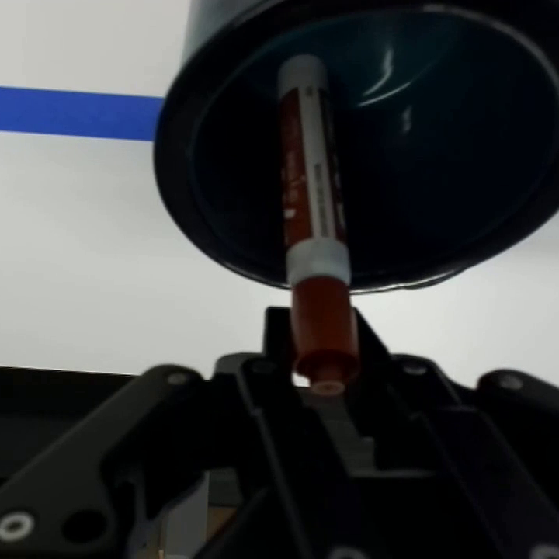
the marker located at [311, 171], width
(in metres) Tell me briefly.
Edge to edge, the marker located at [311, 171] spans 0.016 meters.

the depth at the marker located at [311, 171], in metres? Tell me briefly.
The marker located at [311, 171] has a depth from the camera of 0.155 meters.

